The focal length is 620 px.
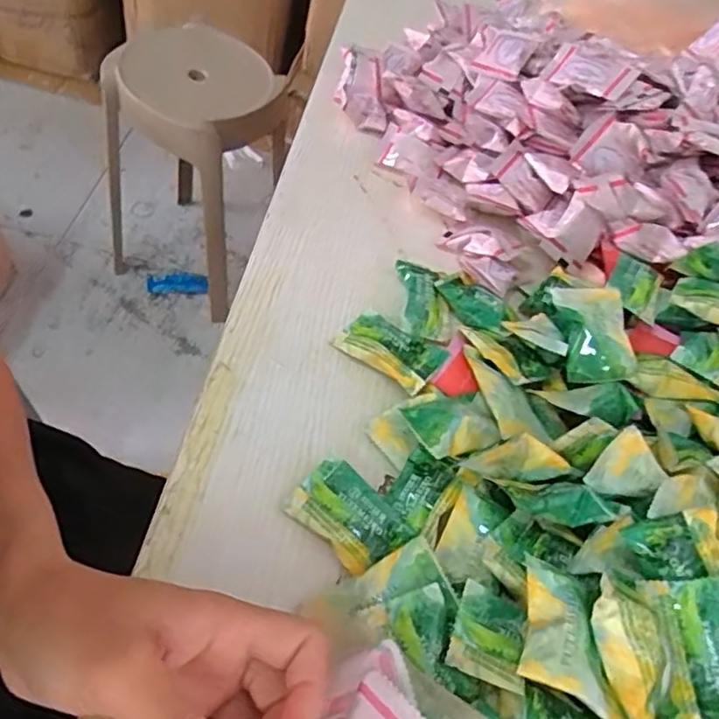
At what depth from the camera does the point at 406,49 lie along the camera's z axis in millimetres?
610

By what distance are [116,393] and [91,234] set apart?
0.431m

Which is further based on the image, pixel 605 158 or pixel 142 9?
pixel 142 9

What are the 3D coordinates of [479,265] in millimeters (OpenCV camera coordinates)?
(87, -68, 449)

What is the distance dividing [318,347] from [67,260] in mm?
1181

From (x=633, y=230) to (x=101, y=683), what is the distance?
0.415 m

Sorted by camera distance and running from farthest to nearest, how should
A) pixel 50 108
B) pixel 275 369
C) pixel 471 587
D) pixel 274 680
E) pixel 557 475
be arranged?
1. pixel 50 108
2. pixel 275 369
3. pixel 557 475
4. pixel 471 587
5. pixel 274 680

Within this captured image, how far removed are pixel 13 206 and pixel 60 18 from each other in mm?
569

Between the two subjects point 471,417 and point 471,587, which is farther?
point 471,417

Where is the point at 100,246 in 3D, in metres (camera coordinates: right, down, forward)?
(-0.588, -0.257, 1.406)

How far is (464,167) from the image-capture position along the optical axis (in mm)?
507

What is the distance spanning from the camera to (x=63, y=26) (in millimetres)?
1636

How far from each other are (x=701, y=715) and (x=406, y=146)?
429mm

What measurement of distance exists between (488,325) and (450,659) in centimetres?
20.9

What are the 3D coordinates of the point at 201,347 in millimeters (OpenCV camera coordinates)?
(-326, -24, 1281)

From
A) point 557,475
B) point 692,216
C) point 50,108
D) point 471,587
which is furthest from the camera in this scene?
point 50,108

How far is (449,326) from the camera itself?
0.422m

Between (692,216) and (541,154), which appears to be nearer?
(692,216)

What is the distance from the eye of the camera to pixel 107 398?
3.961 feet

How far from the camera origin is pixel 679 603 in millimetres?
277

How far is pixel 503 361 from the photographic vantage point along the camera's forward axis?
0.381 m

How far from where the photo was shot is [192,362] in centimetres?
126.9

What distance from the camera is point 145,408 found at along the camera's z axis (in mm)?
1199
